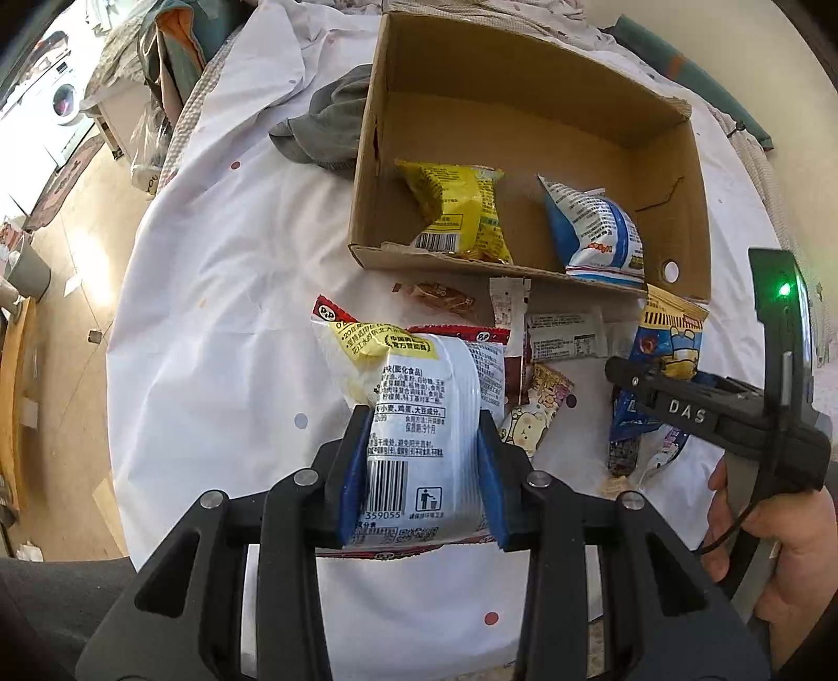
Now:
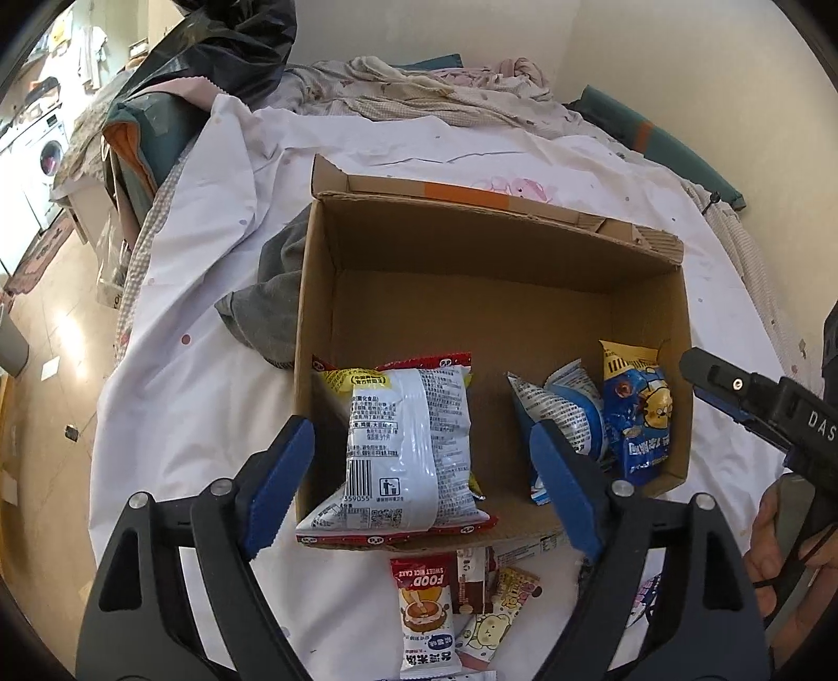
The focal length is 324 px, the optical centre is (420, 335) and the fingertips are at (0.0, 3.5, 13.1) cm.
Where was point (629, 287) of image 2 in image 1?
[647, 143]
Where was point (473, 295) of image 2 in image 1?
[508, 121]
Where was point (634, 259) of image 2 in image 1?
[651, 105]
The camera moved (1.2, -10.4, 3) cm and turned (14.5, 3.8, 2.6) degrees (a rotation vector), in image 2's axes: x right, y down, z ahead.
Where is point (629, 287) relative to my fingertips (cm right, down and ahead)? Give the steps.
Same point in image 1: (647, 143)
Lens distortion: too large to triangulate
Depth by eye ≈ 26.3 cm
Right of the camera ≈ 20.2 cm
Down from the camera ≈ -4.6 cm
Offset = (right, down, depth) - fingertips = (20.2, -4.6, 26.3) - (0.0, 3.5, 13.1) = (20.2, -8.1, 13.2) cm
Between the fingers? no
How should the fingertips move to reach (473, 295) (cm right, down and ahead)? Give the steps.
Same point in image 1: (508, 121)
Lens distortion: too large to triangulate
Depth by eye ≈ 26.6 cm
Right of the camera = (x - centre x) · depth / focal length = (473 - 420) · 26.6 / 324 = 4.4 cm
Down from the camera = (y - centre y) · depth / focal length = (295 - 335) · 26.6 / 324 = -3.3 cm
Offset = (right, down, depth) - fingertips = (4.4, -3.3, 26.6) - (0.0, 3.5, 13.1) = (4.4, -6.8, 13.5) cm
Between the fingers? no
